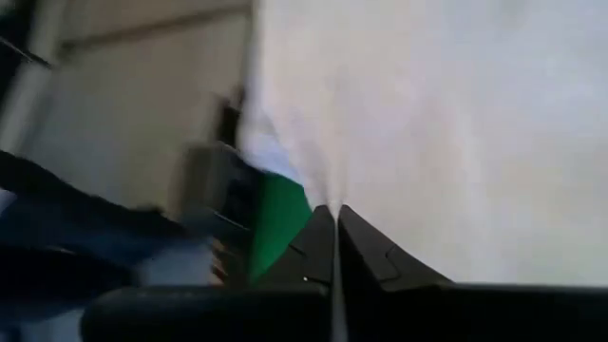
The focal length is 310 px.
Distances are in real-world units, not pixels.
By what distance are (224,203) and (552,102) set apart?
213 millimetres

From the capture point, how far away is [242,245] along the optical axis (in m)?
0.203

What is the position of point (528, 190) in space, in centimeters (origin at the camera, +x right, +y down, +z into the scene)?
(13.3, 1.1, 18.0)

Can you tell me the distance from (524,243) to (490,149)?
0.195ft

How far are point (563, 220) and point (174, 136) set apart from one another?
1.397m

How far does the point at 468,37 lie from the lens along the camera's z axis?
22.4cm

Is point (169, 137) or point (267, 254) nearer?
point (267, 254)

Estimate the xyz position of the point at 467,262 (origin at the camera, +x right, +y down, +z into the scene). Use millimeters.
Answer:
(93, 51, 173)

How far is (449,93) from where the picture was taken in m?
0.214

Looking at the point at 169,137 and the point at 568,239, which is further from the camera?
the point at 169,137

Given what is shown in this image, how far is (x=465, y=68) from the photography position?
217mm

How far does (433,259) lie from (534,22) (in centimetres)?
18.5

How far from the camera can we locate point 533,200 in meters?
0.178

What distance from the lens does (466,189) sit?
189mm

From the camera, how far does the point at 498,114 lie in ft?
0.659

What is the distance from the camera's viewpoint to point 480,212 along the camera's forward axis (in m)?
0.182

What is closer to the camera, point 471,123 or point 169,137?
point 471,123

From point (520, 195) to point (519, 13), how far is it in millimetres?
139

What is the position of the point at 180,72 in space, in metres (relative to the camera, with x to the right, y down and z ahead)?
(-0.610, -0.490, 1.508)

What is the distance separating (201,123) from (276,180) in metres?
1.218

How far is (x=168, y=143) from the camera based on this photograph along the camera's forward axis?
134.7 cm
